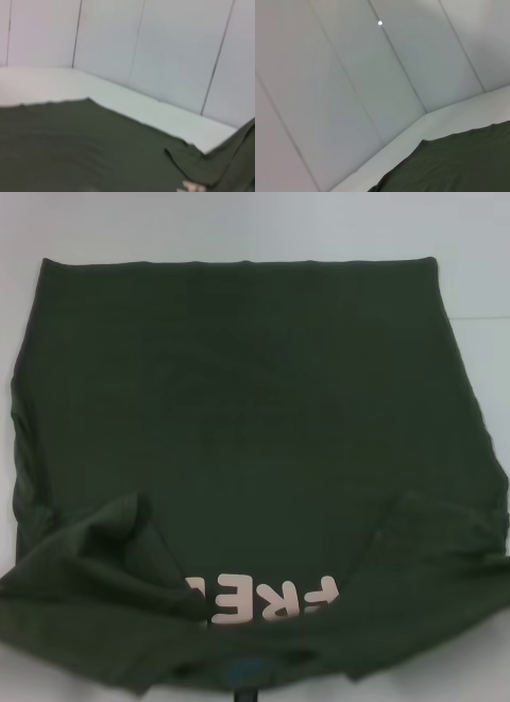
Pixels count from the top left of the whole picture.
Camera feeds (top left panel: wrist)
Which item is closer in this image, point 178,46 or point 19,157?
point 19,157

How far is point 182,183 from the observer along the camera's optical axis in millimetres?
448

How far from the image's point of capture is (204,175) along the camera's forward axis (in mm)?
494

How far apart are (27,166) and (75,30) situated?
0.990 metres

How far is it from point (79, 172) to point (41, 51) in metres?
0.869

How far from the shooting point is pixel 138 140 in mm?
594

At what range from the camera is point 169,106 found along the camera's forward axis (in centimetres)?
100.5

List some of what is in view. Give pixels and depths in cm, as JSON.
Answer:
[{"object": "shirt", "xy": [80, 148], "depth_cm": 50.4}, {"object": "pale panelled wall", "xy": [159, 48], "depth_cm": 104.9}]

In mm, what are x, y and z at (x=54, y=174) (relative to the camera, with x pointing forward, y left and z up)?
(401, 115, -125)

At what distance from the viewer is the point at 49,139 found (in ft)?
1.687

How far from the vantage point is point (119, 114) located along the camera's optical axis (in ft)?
2.450

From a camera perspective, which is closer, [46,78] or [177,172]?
[177,172]

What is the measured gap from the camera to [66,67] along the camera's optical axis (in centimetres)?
132.4

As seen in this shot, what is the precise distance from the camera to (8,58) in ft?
3.393

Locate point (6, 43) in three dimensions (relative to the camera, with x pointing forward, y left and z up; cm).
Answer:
(100.8, 48.4, 22.2)

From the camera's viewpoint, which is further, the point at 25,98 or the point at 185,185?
the point at 25,98

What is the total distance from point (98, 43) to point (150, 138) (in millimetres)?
766

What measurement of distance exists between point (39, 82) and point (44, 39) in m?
0.302
